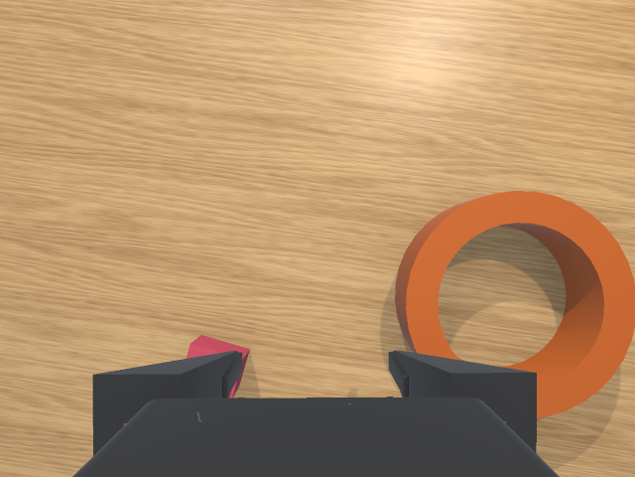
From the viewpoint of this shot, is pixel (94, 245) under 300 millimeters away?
yes
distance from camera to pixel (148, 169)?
The estimated depth of pixel (148, 169) from the camera is 180 millimeters.
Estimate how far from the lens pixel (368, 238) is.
The distance from the camera to pixel (368, 238) is 178 millimeters.
